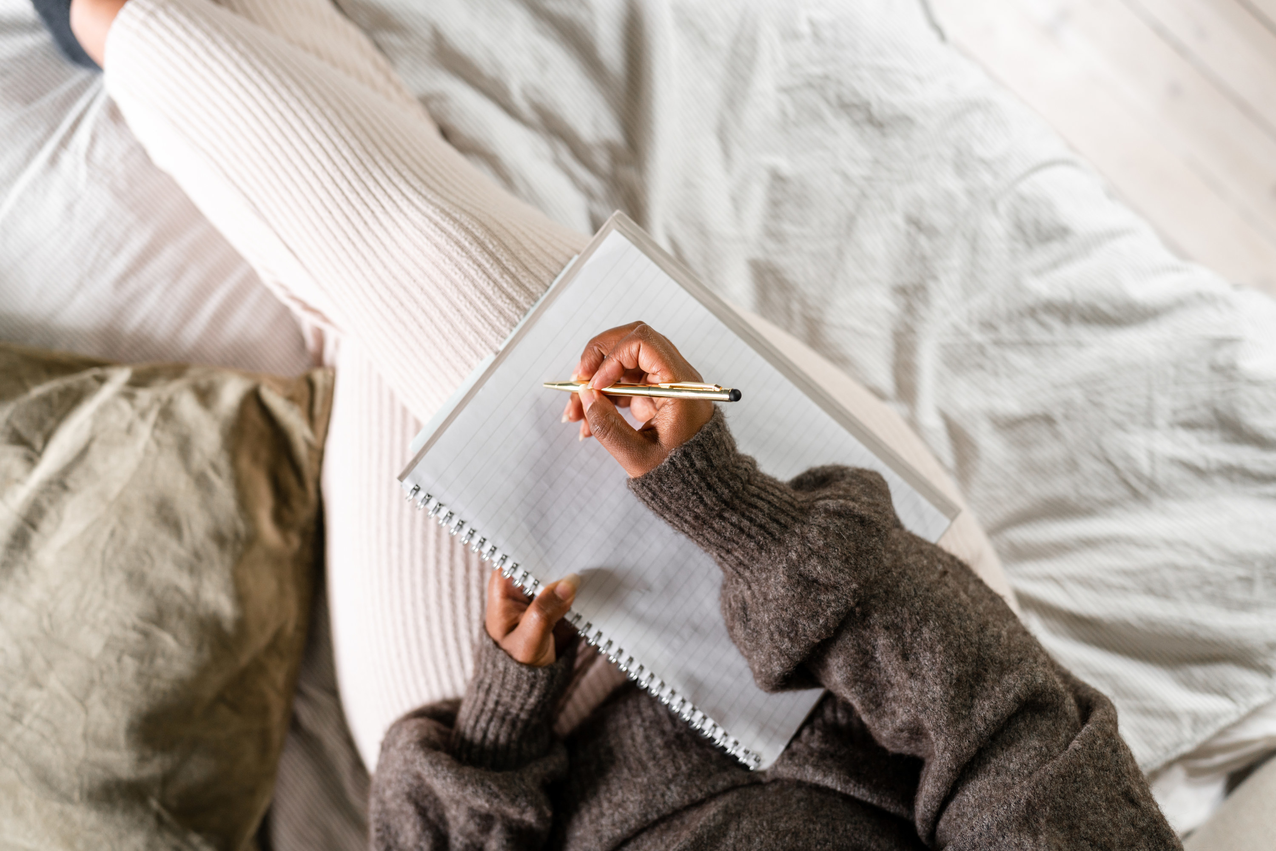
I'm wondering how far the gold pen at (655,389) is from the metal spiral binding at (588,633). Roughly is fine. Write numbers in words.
One hundred ninety-six millimetres
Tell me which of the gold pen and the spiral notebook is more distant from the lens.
The spiral notebook
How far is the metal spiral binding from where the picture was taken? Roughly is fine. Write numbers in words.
Six hundred eleven millimetres
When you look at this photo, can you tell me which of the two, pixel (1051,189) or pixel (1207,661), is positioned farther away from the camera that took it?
Pixel (1051,189)
